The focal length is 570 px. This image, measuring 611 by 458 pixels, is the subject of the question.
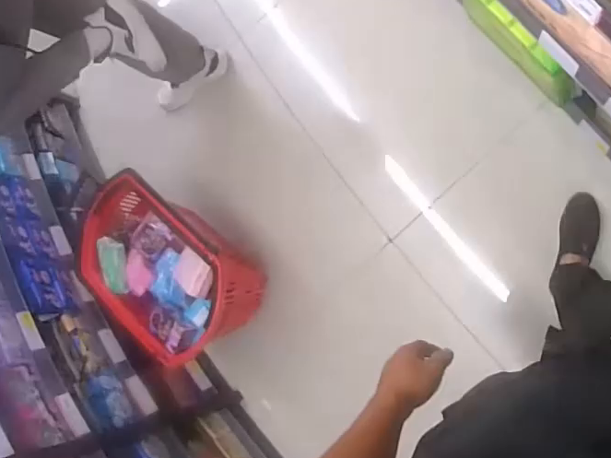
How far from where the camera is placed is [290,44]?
316.8cm

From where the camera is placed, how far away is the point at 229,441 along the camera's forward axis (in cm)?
156.6

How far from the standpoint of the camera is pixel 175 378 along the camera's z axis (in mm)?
1585

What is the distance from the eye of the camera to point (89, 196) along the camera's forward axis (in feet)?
5.504

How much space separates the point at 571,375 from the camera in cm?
47.4

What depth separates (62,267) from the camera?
1465 millimetres

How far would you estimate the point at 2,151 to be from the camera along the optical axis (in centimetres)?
149.0

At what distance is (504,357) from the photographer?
123.7cm

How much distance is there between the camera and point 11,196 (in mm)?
1459
